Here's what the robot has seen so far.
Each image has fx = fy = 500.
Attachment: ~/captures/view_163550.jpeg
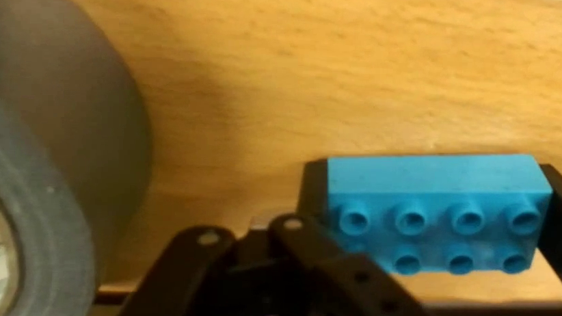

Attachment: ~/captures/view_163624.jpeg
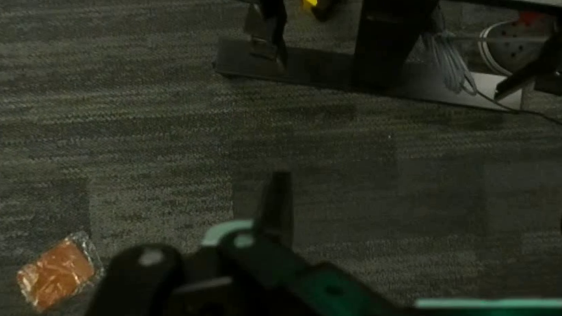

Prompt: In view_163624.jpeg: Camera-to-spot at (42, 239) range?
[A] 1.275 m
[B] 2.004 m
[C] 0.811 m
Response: A

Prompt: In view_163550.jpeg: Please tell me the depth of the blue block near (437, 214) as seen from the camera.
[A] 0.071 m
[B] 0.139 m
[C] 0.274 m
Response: B

